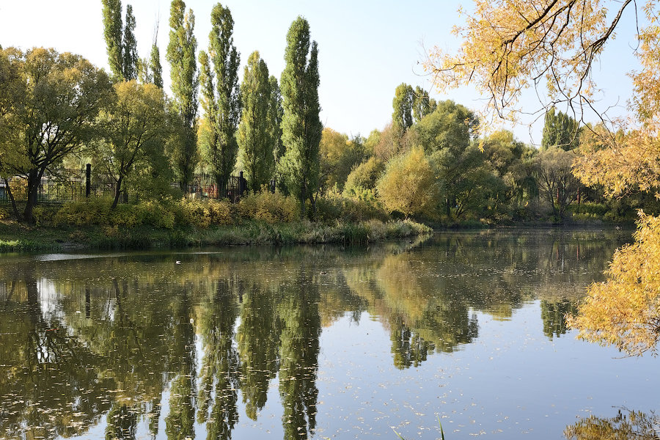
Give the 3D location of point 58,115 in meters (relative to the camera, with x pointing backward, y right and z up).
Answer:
(-24.30, -11.32, 4.35)

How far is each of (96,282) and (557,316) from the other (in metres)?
10.9

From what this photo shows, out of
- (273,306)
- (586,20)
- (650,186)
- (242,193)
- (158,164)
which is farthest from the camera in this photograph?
(242,193)

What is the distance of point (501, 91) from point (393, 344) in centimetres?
418

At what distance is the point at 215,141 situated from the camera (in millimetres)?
34312

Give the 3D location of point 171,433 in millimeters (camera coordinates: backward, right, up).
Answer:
(-5387, -1467, -1968)

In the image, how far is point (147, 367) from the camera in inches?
293

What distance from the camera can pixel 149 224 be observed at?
94.0 feet

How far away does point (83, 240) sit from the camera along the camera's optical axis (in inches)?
992

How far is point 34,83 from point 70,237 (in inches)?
274

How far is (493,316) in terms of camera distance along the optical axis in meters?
11.0

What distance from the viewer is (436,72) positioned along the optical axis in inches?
263

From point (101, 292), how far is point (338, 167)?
50639mm

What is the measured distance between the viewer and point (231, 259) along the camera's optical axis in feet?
70.9

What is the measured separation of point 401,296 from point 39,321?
7497 millimetres

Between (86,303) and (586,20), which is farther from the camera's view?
(86,303)

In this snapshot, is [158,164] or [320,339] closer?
[320,339]

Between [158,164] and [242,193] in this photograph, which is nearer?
[158,164]

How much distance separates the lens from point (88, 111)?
1016 inches

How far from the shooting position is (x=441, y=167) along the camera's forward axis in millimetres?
54562

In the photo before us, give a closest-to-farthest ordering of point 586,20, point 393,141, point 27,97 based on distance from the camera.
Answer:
point 586,20, point 27,97, point 393,141

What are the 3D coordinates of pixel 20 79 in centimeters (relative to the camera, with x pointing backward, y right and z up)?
(-2322, -1231, 559)

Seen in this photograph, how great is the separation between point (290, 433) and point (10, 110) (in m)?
22.4
